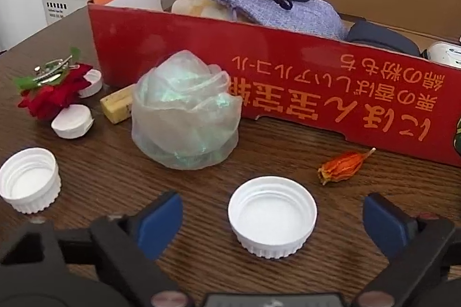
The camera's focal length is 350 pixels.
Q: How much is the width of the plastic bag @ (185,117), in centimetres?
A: Around 6.0cm
